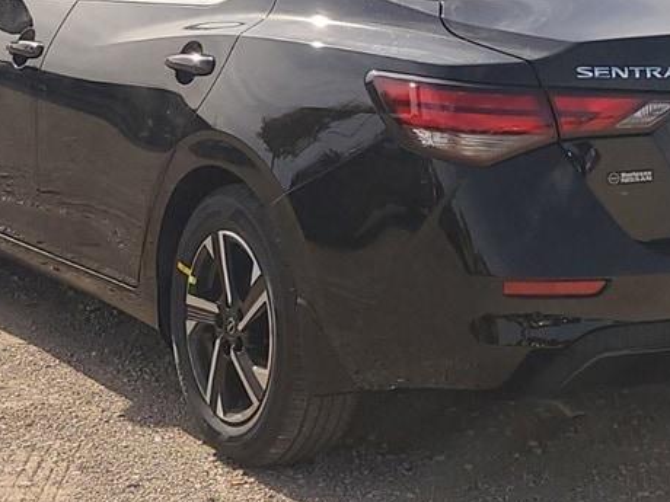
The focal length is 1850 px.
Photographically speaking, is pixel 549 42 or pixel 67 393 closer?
pixel 549 42

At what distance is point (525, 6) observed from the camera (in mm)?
4255

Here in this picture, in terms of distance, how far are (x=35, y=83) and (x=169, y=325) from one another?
943mm

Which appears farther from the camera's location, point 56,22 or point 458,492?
point 56,22

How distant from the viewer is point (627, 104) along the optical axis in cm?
397

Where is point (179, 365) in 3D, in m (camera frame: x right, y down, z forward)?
(-0.41, 0.30, 4.91)

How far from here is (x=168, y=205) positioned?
485 centimetres

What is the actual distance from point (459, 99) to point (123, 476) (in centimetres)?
138

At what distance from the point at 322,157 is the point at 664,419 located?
4.65 feet

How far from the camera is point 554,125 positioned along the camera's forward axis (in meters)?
3.95

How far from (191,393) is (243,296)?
380 mm

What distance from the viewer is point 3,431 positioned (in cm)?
504

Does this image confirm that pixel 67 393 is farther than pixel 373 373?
Yes

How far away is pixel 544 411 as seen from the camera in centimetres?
508

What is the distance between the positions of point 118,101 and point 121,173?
197 mm

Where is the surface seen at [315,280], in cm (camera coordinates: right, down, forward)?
(-4, 7, 430)

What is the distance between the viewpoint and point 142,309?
5.10 m

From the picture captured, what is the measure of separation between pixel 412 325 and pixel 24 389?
5.47 feet

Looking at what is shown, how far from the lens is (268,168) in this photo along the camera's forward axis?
14.4 ft

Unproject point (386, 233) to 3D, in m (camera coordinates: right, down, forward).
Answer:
(0.12, -0.04, 4.12)

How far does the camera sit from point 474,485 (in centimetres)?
463
